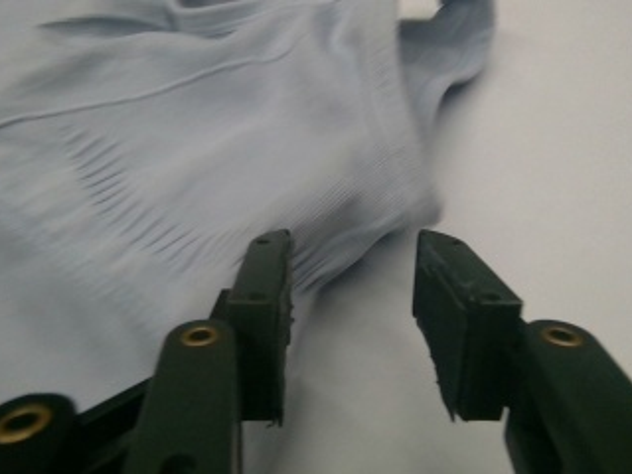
Where along the depth axis is the surface at (526, 437), counting from the camera?
=> 6.6 cm
What's the depth to the surface at (261, 405)?
=> 7.5 cm
Depth to the surface at (449, 394), please.
=> 8.0 cm
Please give distance of the surface at (261, 405) from the surface at (611, 285).
=> 15.4 cm
Let me know whether the surface at (619, 212) is farther from the camera than 38 cm. (yes/no)
=> no
At what distance from the camera does the surface at (611, 285) appear?
=> 16.5 cm
Compute the norm of the vector from the surface at (619, 212) to the surface at (449, 394).
=> 15.6 cm
Tell me if the surface at (168, 281) is farther away than the surface at (520, 212). (yes/no)
=> no
